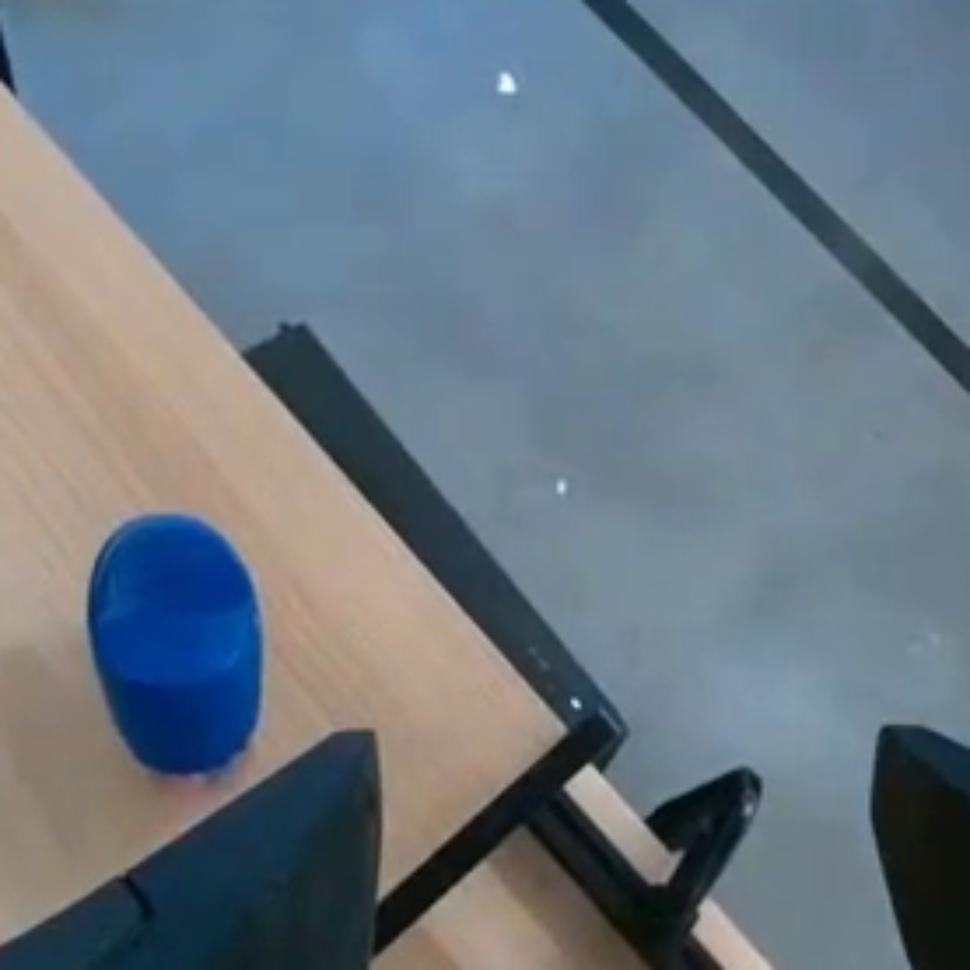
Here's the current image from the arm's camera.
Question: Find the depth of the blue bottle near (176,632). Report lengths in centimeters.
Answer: Depth: 27.2 centimeters.

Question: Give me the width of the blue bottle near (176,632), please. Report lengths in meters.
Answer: Around 0.039 meters, I'd say.

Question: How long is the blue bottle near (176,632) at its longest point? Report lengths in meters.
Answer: Somewhere around 0.064 meters.

